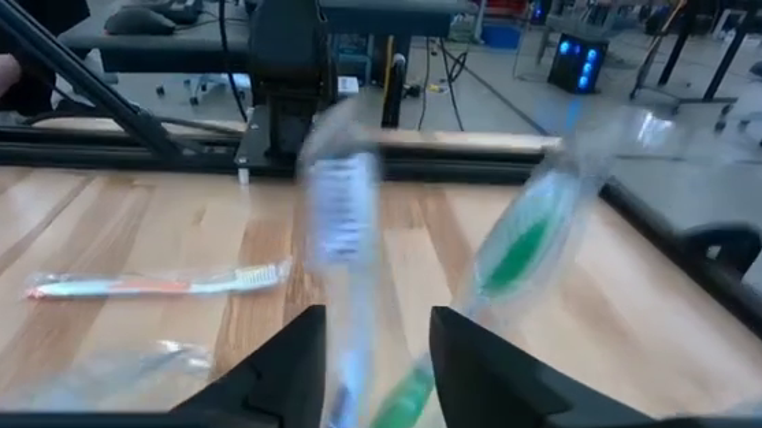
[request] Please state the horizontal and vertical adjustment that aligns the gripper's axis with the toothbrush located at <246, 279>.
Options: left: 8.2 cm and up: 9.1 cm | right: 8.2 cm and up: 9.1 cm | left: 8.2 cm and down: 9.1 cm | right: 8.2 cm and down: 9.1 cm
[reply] left: 8.2 cm and down: 9.1 cm
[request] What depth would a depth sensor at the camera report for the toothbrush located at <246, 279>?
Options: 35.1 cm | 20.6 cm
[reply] 35.1 cm
